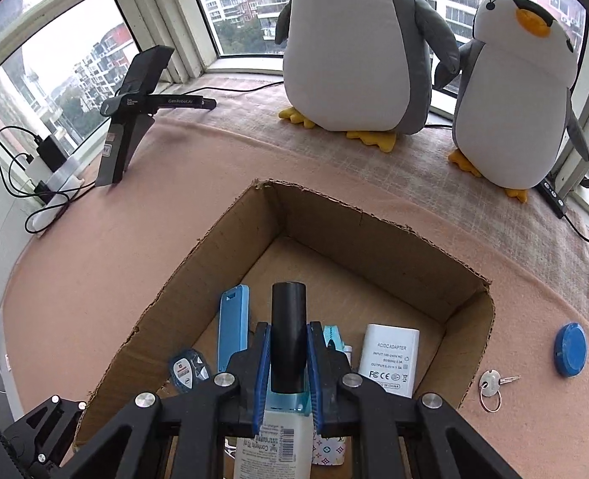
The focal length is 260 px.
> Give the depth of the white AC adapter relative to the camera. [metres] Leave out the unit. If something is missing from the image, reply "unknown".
0.136
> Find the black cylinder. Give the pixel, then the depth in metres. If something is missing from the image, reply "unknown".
column 288, row 328, 0.116m
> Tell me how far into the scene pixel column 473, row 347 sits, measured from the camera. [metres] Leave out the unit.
0.109
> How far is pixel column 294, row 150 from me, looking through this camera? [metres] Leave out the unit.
0.283
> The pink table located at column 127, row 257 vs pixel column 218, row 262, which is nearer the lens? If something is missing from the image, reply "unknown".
pixel column 218, row 262
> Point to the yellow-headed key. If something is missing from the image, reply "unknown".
unknown
